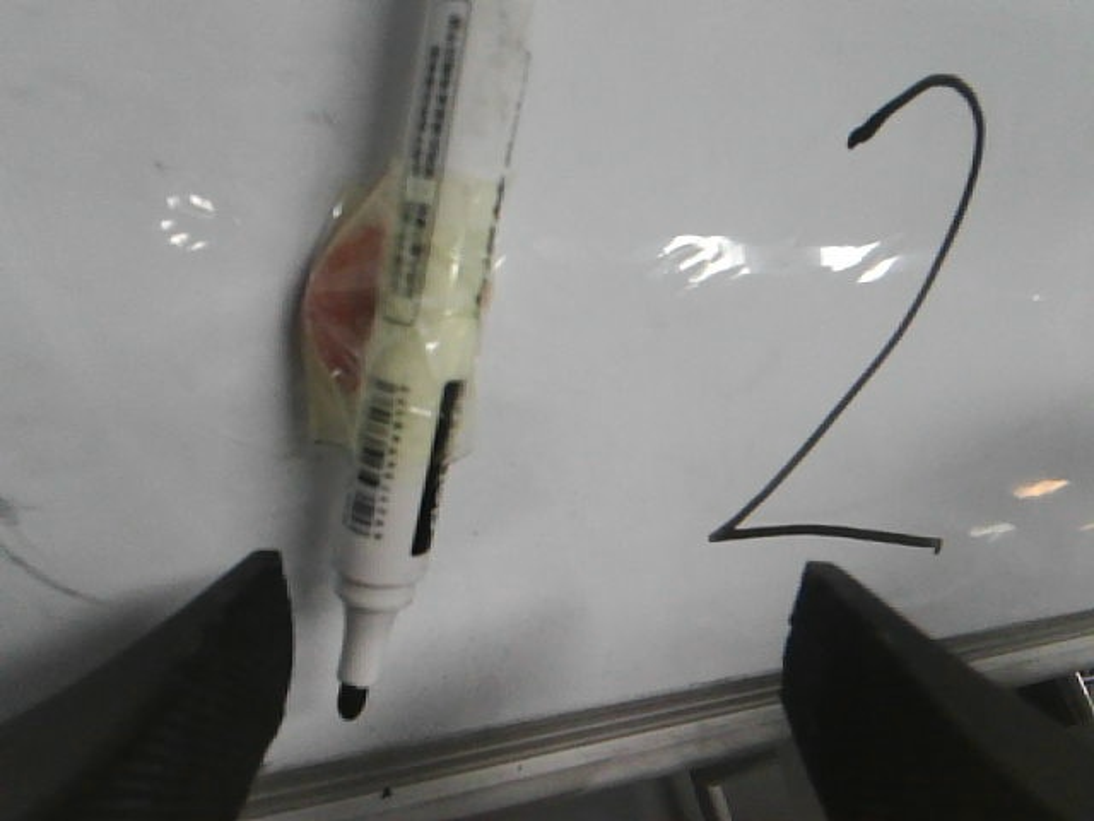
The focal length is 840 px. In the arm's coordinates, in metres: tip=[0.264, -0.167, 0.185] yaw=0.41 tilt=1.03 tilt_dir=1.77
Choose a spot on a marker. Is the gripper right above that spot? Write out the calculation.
Marker: pixel (472, 59)
Spot straight below the gripper: (427, 725)
Error right in the image ≈ -0.028 m (measured parallel to the ground, though from here the point appears right of the landing spot)
Error up in the image ≈ 0.057 m
Image right, in the arm's axes = (cos(yaw), sin(yaw)) = (cos(0.41), sin(0.41)) = (0.917, 0.399)
Image up, in the arm's axes = (-sin(yaw), cos(yaw)) = (-0.399, 0.917)
Move = error right · image right + error up · image up = -0.028 · (0.917, 0.399) + 0.057 · (-0.399, 0.917) = (-0.048, 0.041) m
Target = tip + move = (0.264, -0.167) + (-0.048, 0.041) = (0.216, -0.126) m
Distance to move = √((-0.048)² + 0.041²) = 0.063 m
Lined up (within 0.02 m)? 0.063 ≥ 0.02, so no
